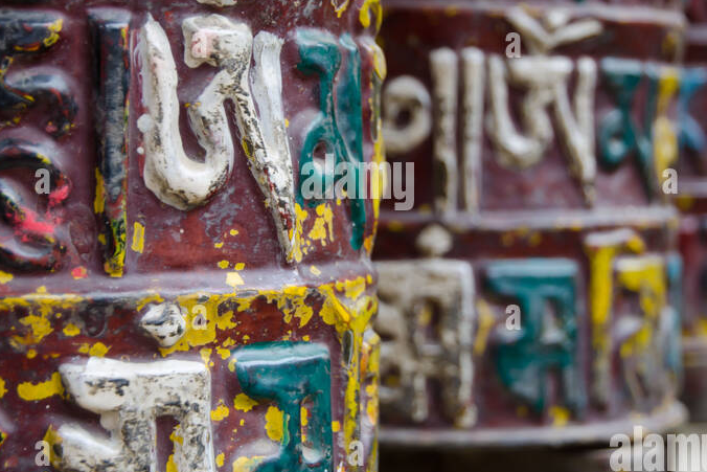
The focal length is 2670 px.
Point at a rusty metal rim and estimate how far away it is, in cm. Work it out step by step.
Position in the image: (532, 434)
Opposite edges: (377, 446), (687, 419)
Span in pixels = √((687 − 377)² + (446 − 419)²) = 311 px
Physical span ≈ 18.4 cm
Depth = focal length × physical span ÷ span in pixels = 2670 × 18.4 ÷ 311 = 158.0 cm
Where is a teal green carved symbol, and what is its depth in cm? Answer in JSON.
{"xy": [298, 462], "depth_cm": 119.7}
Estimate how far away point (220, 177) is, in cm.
116.9
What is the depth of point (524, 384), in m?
1.576
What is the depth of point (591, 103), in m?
1.588
